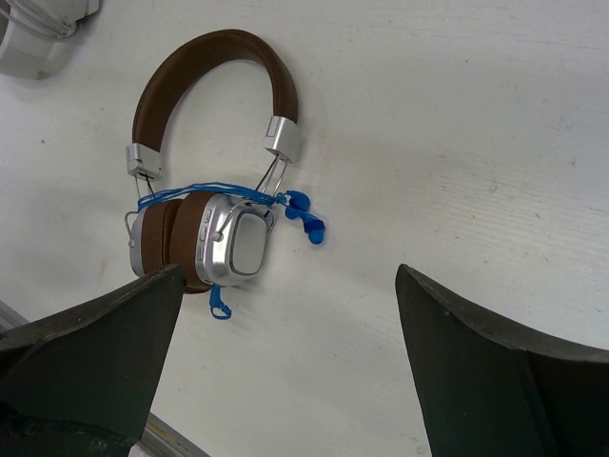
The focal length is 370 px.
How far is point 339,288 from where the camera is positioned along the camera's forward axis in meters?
0.29

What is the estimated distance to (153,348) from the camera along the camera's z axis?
4.77 inches

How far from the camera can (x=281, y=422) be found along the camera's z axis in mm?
300

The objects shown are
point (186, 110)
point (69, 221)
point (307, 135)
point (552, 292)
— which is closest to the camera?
point (552, 292)

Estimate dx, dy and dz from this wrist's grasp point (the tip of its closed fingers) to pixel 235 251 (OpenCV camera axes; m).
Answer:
(-0.043, -0.004, 0.114)

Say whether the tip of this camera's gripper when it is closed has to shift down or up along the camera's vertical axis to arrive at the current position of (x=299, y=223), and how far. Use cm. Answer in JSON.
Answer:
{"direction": "up", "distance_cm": 2.5}

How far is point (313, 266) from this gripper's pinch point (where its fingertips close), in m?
0.15

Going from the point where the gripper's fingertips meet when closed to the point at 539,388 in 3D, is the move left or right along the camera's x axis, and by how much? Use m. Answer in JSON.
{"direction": "right", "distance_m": 0.045}

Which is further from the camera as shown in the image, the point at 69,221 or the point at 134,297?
the point at 69,221

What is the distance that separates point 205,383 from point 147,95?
0.860 feet

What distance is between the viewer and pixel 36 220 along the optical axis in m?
0.45

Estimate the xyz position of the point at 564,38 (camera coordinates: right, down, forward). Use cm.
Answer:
(16.6, -12.5, 23.5)

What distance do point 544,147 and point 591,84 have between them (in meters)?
0.04

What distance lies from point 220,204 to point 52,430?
197 mm

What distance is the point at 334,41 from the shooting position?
29.9 cm

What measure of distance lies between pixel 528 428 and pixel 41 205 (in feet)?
1.72

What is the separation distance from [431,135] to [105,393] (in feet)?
0.81

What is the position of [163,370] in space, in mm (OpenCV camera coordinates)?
(-135, 130, 353)

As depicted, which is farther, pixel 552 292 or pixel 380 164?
pixel 380 164

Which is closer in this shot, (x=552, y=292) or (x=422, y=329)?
(x=422, y=329)

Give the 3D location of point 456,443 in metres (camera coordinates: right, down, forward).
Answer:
(0.038, 0.053, 0.094)

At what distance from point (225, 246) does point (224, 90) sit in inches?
6.48

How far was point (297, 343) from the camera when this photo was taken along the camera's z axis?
29.9 centimetres

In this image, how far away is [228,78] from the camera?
340mm

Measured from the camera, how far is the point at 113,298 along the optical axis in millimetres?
106

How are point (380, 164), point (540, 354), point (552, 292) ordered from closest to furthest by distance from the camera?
point (540, 354)
point (552, 292)
point (380, 164)

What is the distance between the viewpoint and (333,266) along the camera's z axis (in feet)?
0.95
